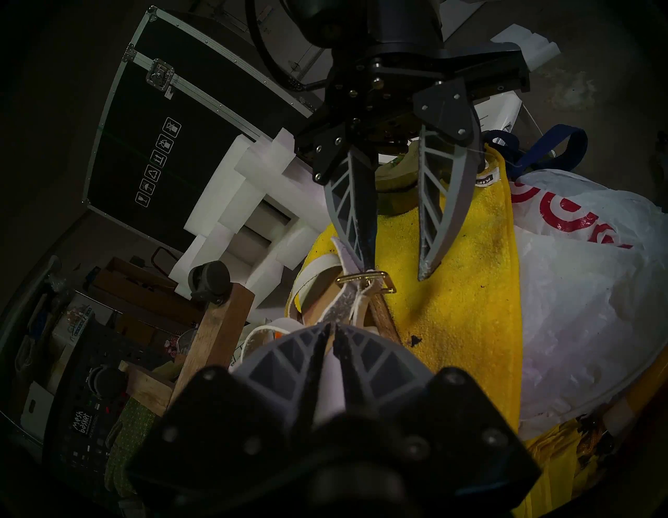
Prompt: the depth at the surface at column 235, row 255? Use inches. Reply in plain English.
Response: As far as I can tell, the surface at column 235, row 255 is 50.5 inches from the camera.

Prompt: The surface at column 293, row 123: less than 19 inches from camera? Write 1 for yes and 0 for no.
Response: 0

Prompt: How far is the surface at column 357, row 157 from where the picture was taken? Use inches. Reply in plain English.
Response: The camera depth at the surface at column 357, row 157 is 7.0 inches.

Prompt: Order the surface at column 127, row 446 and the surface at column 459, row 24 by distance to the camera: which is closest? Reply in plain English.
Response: Depth-wise, of the surface at column 127, row 446 and the surface at column 459, row 24, the nearer is the surface at column 127, row 446.

